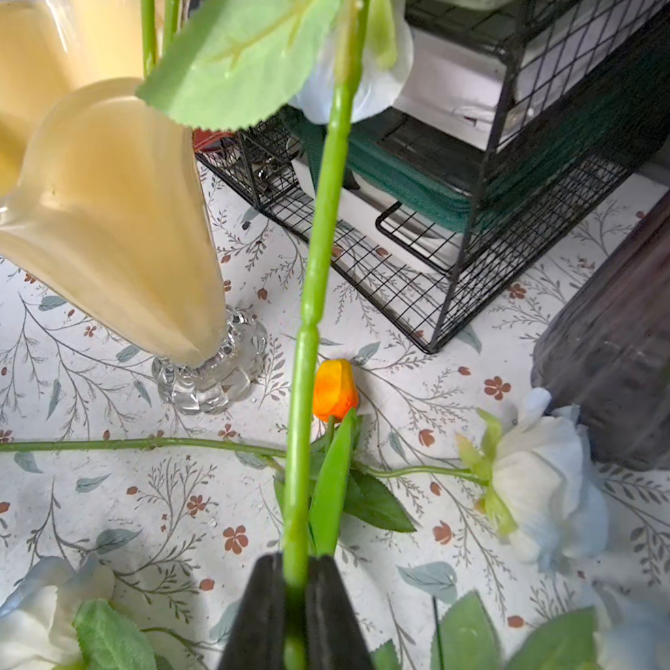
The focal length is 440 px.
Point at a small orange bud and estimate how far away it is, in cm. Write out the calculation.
Location: (334, 377)
Edge pixels: (335, 360), (335, 417)
Apparent span = 417 − 360 = 57 px
Real span ≈ 3.7 cm
Depth = focal length × real span ÷ apparent span = 440 × 3.7 ÷ 57 = 28.6 cm
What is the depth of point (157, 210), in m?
0.185
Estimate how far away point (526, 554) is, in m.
0.225
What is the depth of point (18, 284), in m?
0.439
